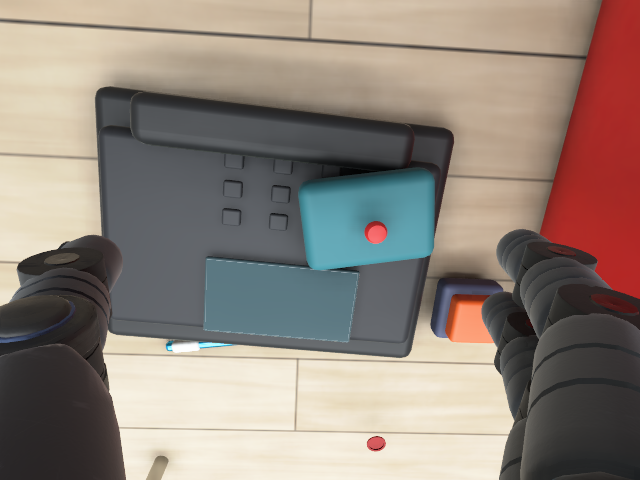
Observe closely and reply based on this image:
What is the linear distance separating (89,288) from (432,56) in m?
0.411

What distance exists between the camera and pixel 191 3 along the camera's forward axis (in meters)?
0.370

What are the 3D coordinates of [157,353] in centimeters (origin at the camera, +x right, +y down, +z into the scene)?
(-23.8, 16.6, 51.1)

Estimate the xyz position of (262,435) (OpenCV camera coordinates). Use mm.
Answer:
(-93, 318, 567)

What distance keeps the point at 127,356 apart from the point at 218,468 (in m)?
0.254

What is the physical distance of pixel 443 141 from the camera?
38.9cm

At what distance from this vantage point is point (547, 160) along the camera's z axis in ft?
1.421

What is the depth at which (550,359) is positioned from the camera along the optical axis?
7.1cm

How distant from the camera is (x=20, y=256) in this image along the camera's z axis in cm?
45.7

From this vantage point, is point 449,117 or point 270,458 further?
point 270,458

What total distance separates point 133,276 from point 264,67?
0.275 metres

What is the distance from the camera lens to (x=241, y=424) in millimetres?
558

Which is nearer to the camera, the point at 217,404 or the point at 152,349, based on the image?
the point at 152,349

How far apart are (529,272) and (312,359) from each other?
17.52 inches

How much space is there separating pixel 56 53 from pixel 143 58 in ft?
0.307

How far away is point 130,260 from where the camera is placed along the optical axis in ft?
1.253

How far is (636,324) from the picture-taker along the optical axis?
0.250 feet

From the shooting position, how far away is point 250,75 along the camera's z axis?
39.4cm

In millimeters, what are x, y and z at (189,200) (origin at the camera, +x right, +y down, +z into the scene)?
(-137, -42, 367)

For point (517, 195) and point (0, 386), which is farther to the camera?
point (517, 195)

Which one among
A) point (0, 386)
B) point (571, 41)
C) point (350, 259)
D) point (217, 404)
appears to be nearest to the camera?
point (0, 386)

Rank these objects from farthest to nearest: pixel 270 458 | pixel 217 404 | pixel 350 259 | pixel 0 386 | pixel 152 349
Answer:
1. pixel 270 458
2. pixel 217 404
3. pixel 152 349
4. pixel 350 259
5. pixel 0 386

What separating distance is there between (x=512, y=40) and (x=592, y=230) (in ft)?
0.743
